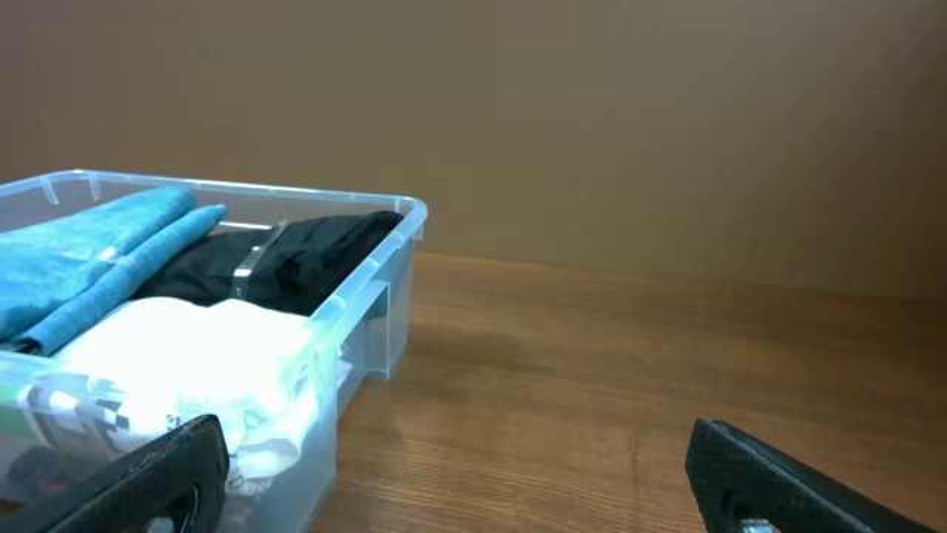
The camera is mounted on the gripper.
Prompt: Compare the white garment at (x=225, y=348) and the blue garment at (x=77, y=259): which is nearer the fingertips?
Response: the white garment

Prompt: The black garment at (x=320, y=249): left or right of the hand?
Response: left

Prompt: how far are the fingertips from the container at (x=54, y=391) in centimetres?
Response: 24 cm

Prompt: Suppose you drive the end effector forward by 34 cm. Would you still come up short of the black garment at (x=320, y=249)?
Response: nope

